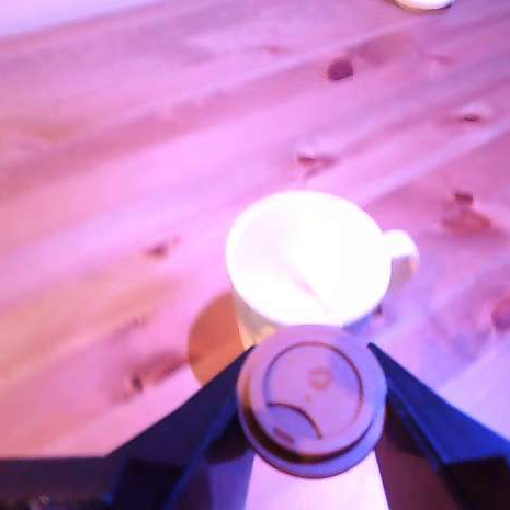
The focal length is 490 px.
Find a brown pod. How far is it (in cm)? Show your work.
Pixel: (310, 386)
Edges: (311, 326), (311, 477)
Size in pixels = 477 − 326 = 151 px
True size ≈ 2.9 cm
Distance = focal length × true size / size in pixels = 490 × 2.9 / 151 = 9.4 cm
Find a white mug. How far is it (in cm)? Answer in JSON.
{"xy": [310, 258], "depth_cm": 30.3}
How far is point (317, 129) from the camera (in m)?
0.440
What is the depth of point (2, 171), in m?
0.383
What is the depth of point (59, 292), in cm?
32.0
